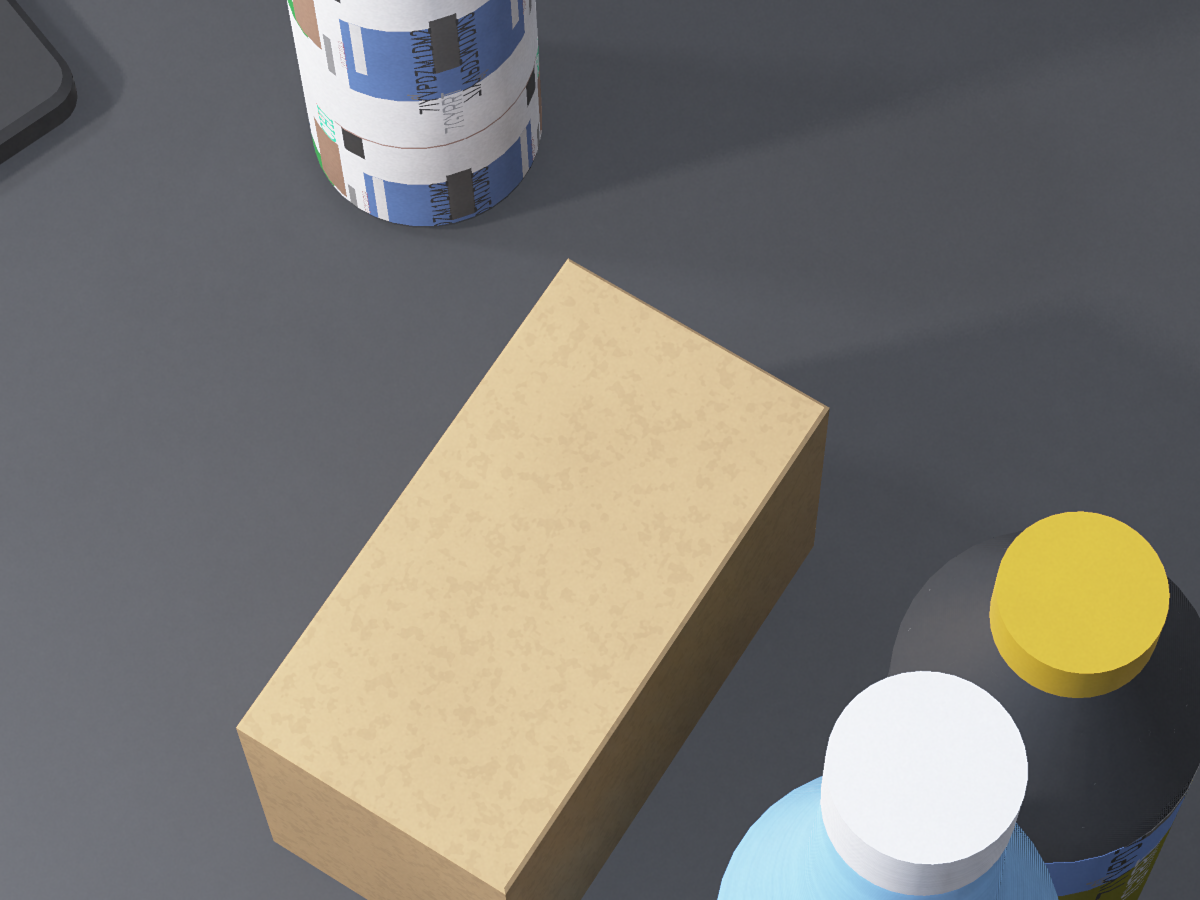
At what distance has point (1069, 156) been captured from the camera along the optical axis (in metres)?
0.838

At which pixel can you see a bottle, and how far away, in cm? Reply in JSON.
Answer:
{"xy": [1076, 686], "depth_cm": 63.1}

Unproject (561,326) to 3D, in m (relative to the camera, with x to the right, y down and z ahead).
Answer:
(-0.008, -0.025, 0.737)

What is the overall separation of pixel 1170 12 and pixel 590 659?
0.799 ft

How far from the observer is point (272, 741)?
0.703 metres

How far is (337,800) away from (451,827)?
0.084 feet

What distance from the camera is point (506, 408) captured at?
0.730 metres

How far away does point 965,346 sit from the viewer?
82.0cm

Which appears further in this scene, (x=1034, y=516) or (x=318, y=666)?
(x=1034, y=516)

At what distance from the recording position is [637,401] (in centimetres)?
73.0

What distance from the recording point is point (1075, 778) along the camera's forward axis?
2.144ft

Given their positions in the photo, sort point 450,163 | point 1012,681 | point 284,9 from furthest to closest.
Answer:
1. point 284,9
2. point 450,163
3. point 1012,681

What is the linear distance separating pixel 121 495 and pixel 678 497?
14.9 centimetres

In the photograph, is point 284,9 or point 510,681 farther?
point 284,9

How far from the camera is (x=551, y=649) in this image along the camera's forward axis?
2.330 feet

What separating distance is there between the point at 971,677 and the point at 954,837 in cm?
11.9

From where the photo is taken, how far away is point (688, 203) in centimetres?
83.4

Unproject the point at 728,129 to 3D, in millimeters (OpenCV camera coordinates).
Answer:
(30, -74, 842)
